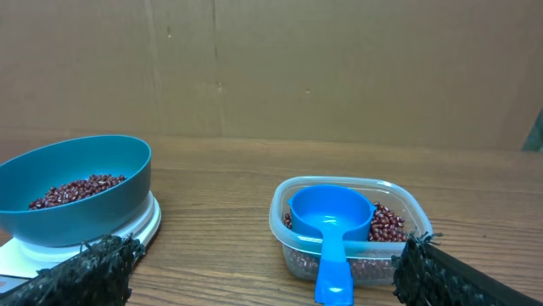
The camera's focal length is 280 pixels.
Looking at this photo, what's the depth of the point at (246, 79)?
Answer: Estimated at 59.3 centimeters.
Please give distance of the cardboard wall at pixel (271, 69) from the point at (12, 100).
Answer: Close to 65.4 centimeters.
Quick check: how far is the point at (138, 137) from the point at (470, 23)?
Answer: It comes to 72.6 centimeters.
